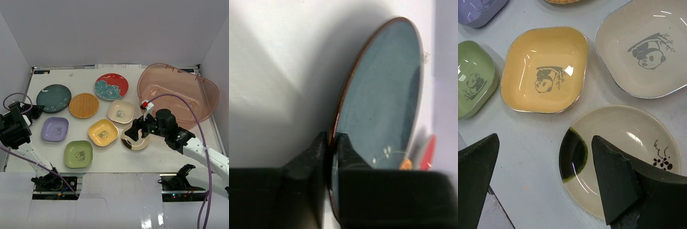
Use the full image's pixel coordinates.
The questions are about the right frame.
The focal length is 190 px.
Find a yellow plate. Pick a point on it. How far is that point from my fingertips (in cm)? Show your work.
Where the fingertips would meet: pixel (544, 139), depth ≈ 14.9 cm
Yellow plate: pixel (543, 51), depth ≈ 33.7 cm
Ahead = object depth - fingertip depth = 33.7 - 14.9 = 18.8 cm
Right of the fingertips ≈ -1.1 cm
Down from the fingertips ≈ -13.7 cm
Total distance = √(ahead² + right² + down²) = √(18.8² + (-1.1)² + (-13.7)²) = 23.3 cm
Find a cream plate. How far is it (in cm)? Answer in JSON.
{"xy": [659, 29], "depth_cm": 27.4}
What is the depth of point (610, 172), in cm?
10.3
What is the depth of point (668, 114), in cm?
24.8
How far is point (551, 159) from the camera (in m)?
0.295
